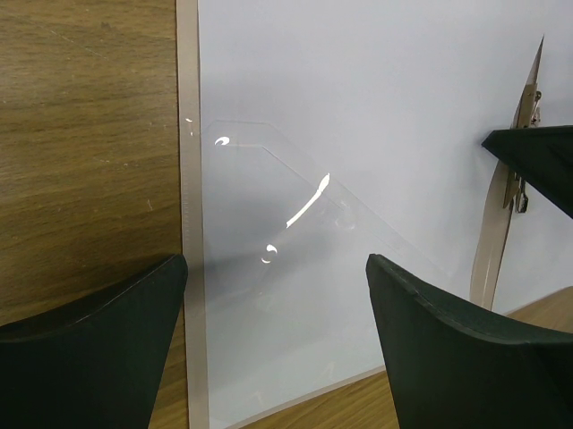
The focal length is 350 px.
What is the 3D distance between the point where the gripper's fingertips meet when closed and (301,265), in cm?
4.3

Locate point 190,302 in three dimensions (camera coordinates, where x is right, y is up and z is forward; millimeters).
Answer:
(-45, -38, 160)

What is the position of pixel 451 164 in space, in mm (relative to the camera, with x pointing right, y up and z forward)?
(112, 37, 240)

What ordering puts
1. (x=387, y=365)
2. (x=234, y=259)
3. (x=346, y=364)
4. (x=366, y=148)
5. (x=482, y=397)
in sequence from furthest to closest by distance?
(x=346, y=364) → (x=366, y=148) → (x=234, y=259) → (x=387, y=365) → (x=482, y=397)

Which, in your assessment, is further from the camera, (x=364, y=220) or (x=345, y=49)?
(x=364, y=220)

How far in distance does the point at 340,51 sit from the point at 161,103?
0.306 ft

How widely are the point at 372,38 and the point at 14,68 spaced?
0.518 ft

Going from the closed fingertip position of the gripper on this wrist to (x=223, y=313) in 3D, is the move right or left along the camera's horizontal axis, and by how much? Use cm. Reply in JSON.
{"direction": "left", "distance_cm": 2.6}

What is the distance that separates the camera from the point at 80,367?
0.08 meters

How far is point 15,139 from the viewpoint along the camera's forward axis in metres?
0.12

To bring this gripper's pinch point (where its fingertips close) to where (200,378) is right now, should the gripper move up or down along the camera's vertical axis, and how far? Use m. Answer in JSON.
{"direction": "down", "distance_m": 0.060}

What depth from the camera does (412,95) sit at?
8.15 inches

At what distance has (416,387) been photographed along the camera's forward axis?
95 millimetres

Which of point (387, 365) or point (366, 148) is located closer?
point (387, 365)

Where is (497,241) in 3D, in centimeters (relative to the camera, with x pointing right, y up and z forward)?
(17.7, -1.9, 29.4)

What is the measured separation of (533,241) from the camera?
0.33 metres

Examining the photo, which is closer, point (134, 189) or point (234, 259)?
point (134, 189)

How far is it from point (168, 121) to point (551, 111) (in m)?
0.32

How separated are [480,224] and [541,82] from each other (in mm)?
127

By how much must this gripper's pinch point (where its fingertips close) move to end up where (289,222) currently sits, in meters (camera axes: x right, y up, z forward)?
(0.007, 0.017, 0.031)

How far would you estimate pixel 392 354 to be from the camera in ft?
0.38

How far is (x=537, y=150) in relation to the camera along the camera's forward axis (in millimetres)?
223

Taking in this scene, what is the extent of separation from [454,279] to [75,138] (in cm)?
26.4

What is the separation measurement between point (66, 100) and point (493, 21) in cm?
25.9

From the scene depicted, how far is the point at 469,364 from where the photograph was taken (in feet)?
0.22

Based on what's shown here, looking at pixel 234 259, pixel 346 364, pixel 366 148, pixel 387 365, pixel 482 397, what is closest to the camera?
pixel 482 397

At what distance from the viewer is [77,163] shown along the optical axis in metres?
0.13
